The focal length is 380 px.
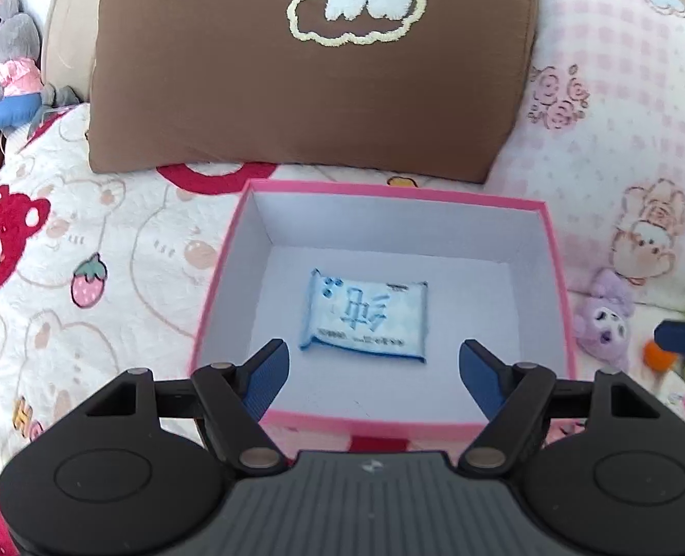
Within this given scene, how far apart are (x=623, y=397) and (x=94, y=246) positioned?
21.60 inches

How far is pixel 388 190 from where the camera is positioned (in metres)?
0.332

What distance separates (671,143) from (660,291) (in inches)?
7.03

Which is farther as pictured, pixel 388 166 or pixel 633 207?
pixel 388 166

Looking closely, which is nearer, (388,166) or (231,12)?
(231,12)

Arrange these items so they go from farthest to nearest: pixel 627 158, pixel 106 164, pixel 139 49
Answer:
pixel 106 164 > pixel 139 49 > pixel 627 158

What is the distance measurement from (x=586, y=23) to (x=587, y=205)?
0.638 ft

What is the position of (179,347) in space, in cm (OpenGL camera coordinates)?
(-17.0, -7.3, -37.0)

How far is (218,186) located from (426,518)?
1.599ft

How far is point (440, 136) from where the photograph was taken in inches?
15.73

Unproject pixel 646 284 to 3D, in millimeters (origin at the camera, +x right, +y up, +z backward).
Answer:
(357, -13, -349)

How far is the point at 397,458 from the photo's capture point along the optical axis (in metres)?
0.061

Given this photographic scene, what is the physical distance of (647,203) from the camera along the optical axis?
30.9 centimetres

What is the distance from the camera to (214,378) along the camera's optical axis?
0.094 metres

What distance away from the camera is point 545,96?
326mm

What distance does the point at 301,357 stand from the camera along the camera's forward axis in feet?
1.182

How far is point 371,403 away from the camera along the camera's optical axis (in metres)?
0.336
